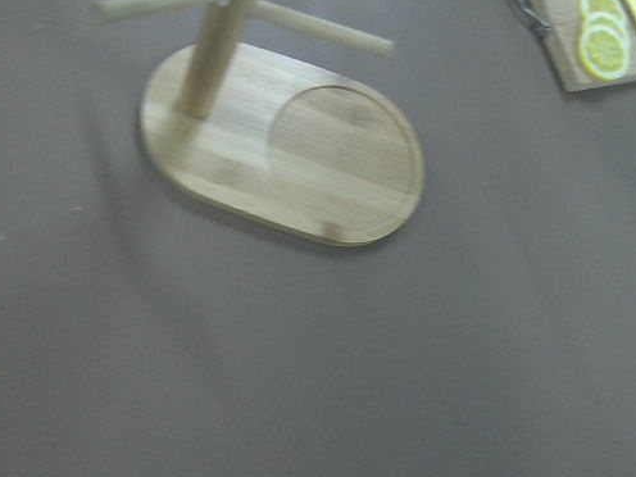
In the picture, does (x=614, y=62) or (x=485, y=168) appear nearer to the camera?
(x=485, y=168)

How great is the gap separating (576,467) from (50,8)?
51.1 cm

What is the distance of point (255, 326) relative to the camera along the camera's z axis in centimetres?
39.9

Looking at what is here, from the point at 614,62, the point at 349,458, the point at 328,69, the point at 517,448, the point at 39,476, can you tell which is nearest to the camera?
the point at 39,476

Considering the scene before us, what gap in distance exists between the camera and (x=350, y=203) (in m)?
0.45

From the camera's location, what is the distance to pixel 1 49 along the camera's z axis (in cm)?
39.6

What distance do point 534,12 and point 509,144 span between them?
155 mm

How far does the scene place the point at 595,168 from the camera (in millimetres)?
557

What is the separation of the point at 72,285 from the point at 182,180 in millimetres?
98

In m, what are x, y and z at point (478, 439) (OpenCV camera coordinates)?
(0.116, 0.145, 0.431)

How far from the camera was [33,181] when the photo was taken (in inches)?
14.88

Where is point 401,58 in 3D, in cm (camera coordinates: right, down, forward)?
(7.2, -15.5, 51.4)

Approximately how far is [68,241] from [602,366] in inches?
16.53

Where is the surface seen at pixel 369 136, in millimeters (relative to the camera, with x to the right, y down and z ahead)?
(41, -80, 469)

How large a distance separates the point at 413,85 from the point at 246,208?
0.20 metres

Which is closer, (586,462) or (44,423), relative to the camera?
(44,423)

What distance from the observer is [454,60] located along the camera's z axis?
535mm

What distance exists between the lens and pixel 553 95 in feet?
1.86

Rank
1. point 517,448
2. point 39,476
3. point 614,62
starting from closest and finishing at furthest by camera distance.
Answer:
point 39,476
point 517,448
point 614,62

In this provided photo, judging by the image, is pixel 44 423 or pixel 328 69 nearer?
pixel 44 423

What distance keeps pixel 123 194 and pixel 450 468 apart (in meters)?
0.29

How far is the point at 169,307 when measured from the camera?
384mm

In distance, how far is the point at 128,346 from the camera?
0.37 meters
